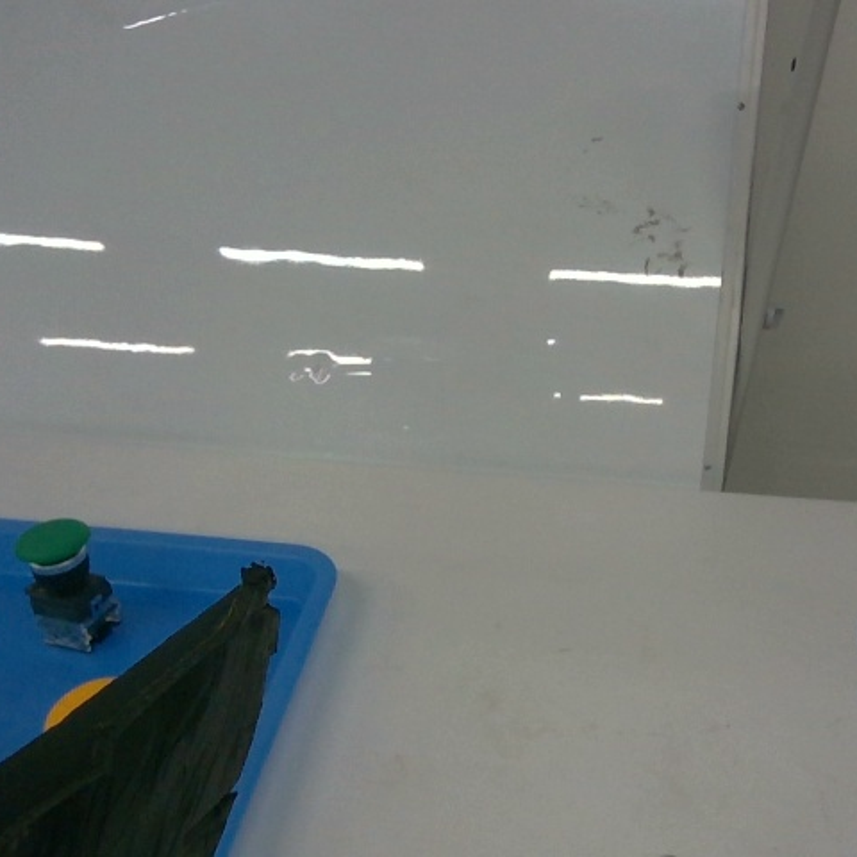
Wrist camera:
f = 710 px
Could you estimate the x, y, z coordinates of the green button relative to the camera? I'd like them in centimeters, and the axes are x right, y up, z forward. [-25.6, -5.7, 40.5]
